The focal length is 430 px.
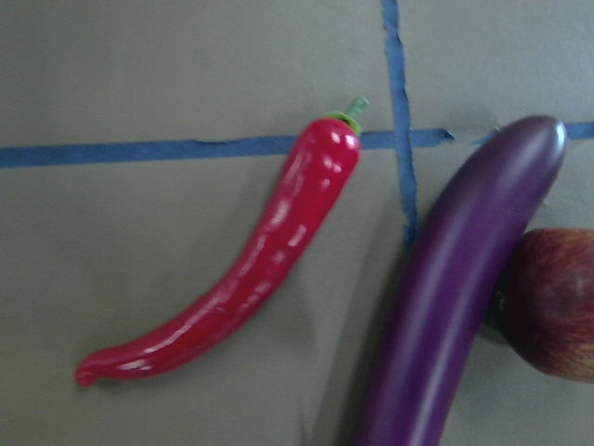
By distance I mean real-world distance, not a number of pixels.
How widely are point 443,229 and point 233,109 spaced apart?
12.0 cm

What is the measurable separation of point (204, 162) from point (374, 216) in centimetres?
9.2

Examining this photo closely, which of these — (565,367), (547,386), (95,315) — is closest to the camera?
(565,367)

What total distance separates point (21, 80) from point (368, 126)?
17.5cm

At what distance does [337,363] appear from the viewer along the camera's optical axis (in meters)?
0.220

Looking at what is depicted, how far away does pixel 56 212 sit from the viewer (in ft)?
0.681

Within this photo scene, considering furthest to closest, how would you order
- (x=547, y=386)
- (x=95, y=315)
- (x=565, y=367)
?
(x=547, y=386) > (x=95, y=315) > (x=565, y=367)

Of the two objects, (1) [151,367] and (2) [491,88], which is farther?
(2) [491,88]

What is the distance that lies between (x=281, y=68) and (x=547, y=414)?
9.26 inches

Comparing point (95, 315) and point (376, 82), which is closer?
point (95, 315)

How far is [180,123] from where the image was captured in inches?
8.61

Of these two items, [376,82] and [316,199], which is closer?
[316,199]

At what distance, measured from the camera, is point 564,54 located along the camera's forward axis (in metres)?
0.254

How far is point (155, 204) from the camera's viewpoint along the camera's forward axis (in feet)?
0.701

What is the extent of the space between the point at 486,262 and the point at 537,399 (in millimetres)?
98

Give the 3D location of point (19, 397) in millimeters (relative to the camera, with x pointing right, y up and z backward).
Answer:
(-129, -80, -199)

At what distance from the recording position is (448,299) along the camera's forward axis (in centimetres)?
19.2

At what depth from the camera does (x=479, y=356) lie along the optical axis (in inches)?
9.10

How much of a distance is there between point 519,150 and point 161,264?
17.9 cm

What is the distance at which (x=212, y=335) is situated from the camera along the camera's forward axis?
0.195m

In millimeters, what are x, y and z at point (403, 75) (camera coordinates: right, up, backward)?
(58, 83, -238)

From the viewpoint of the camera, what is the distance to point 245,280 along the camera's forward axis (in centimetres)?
19.3

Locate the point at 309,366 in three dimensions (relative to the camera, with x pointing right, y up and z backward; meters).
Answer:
(0.006, -0.071, -0.218)
